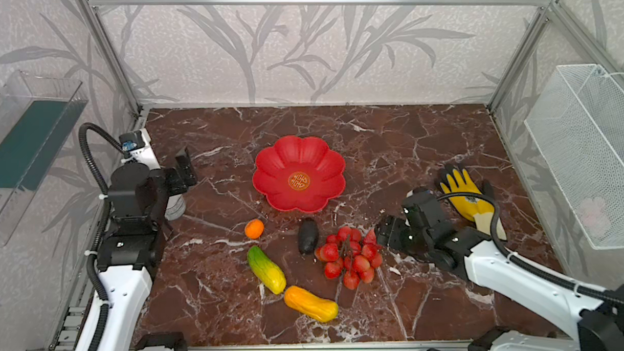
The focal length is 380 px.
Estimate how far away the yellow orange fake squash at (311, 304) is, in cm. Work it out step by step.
Real size ~ 12.4 cm
Edge pixels: (284, 293), (338, 314)
Size in pixels = sqrt((338 - 284)**2 + (314 - 293)**2) = 58 px
Depth = focal length * real size / size in pixels = 380 * 12.4 / 58 = 81.2 cm
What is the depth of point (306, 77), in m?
1.200
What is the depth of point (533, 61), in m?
1.091
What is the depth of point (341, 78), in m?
1.201
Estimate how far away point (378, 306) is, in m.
0.844
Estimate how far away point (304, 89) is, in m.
1.237
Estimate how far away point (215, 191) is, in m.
1.036
